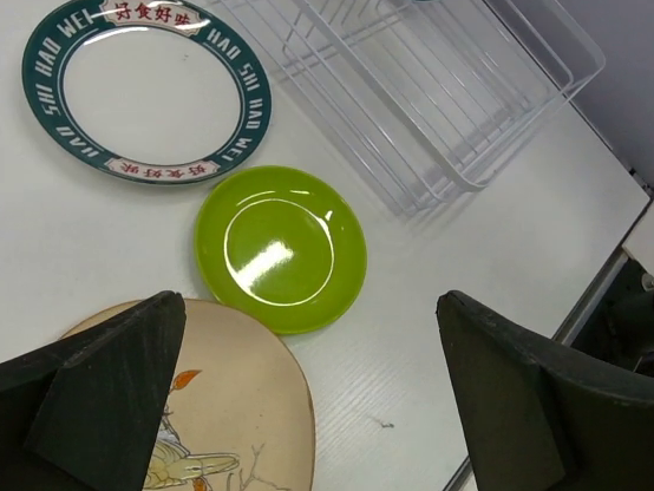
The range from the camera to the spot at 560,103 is 25.4 in.
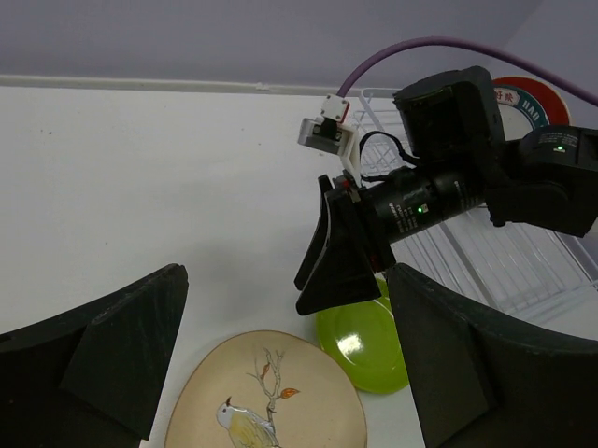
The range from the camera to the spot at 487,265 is 24.1 in.
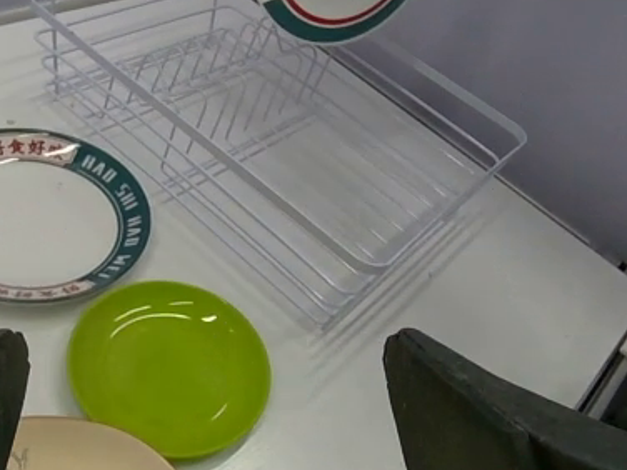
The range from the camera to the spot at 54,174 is 22.4 in.
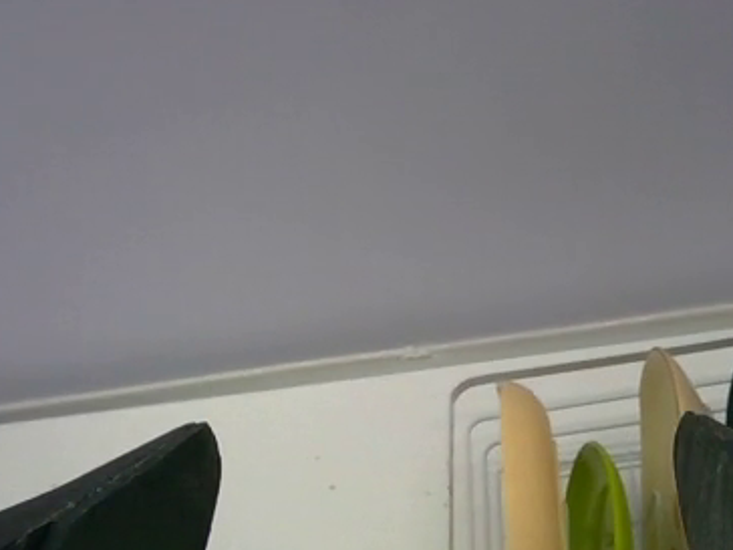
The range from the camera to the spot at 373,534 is 24.6 in.
